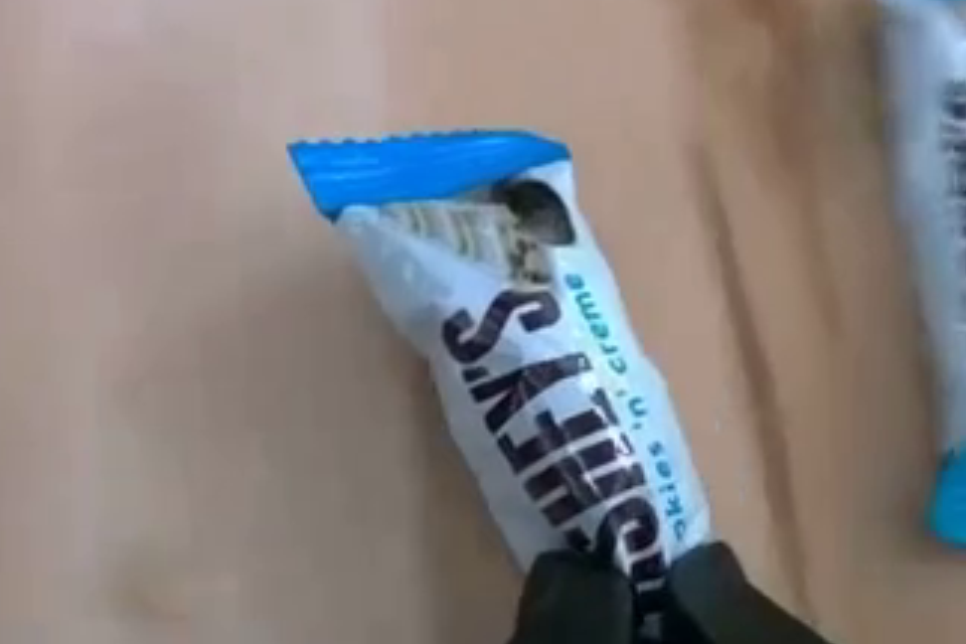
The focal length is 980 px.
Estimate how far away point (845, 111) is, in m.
0.146
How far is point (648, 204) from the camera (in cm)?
13.8
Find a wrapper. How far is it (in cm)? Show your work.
Location: (448, 204)
Opposite edges: (494, 515), (678, 428)
Span in pixels = √((678 - 494)² + (515 - 428)²) = 204 px
Physical span ≈ 2.2 cm
Distance = focal length · physical span / span in pixels = 980 · 2.2 / 204 = 10.6 cm
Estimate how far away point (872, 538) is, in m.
0.123
